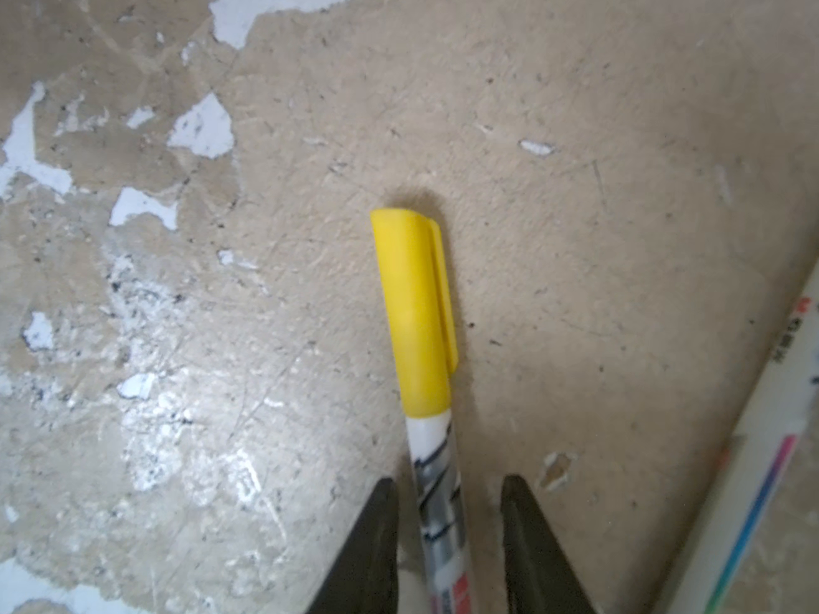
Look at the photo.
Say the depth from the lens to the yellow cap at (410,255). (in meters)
roughly 0.088 m
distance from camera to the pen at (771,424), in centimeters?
roughly 8.8 cm
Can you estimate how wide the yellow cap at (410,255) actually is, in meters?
roughly 0.014 m
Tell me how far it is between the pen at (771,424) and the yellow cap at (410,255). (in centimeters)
roughly 8.3 cm
